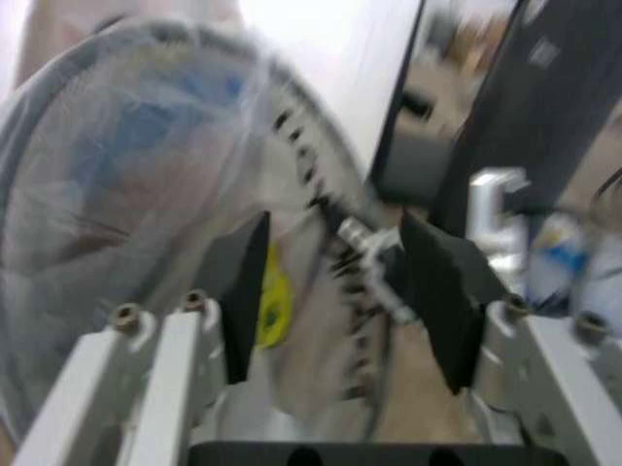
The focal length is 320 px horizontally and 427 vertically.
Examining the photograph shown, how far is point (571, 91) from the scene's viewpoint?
1.836ft

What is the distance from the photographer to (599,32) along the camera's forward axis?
52.6cm

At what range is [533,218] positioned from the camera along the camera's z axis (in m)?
0.657

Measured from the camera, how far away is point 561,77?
0.560m

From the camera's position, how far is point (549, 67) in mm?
566

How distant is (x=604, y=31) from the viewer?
0.524 m

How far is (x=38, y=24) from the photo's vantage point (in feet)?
0.993
